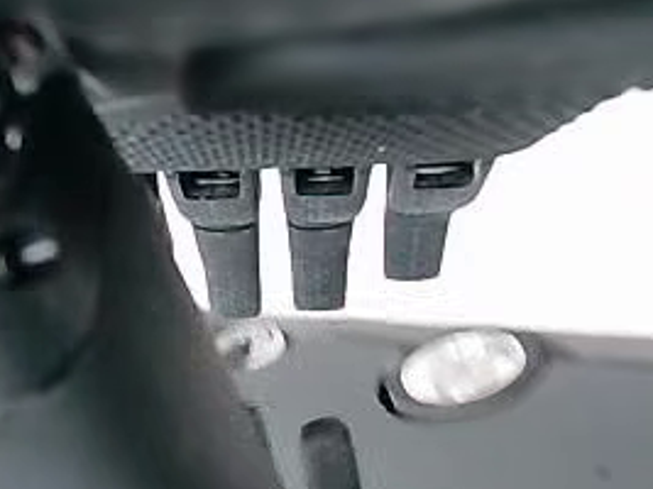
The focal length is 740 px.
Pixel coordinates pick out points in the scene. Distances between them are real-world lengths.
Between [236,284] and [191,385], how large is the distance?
100mm

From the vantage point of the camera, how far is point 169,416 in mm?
66

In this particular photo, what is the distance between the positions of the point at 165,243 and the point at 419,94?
0.027m

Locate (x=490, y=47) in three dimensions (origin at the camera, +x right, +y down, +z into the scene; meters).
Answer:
(0.012, -0.015, 0.065)

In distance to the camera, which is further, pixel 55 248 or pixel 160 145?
pixel 160 145

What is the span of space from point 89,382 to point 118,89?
25 mm

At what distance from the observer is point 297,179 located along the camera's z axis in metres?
0.148

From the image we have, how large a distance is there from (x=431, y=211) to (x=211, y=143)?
72mm

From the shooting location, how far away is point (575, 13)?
0.062 metres

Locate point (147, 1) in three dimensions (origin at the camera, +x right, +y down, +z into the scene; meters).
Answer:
(-0.013, -0.017, 0.056)

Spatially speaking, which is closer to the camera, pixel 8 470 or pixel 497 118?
pixel 8 470

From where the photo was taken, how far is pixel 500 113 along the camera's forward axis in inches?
3.12

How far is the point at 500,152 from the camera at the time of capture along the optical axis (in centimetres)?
9.8

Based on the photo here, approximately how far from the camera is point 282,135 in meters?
0.084

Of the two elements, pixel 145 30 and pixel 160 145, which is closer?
pixel 145 30

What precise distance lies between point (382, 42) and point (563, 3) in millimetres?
13

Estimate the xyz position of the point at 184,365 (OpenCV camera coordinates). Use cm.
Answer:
(-1.4, 1.1, 6.9)

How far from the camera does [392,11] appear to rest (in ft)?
0.195

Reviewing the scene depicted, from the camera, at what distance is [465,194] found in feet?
0.442

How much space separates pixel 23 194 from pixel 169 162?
4.0cm

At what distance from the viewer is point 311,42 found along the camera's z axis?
0.205 feet
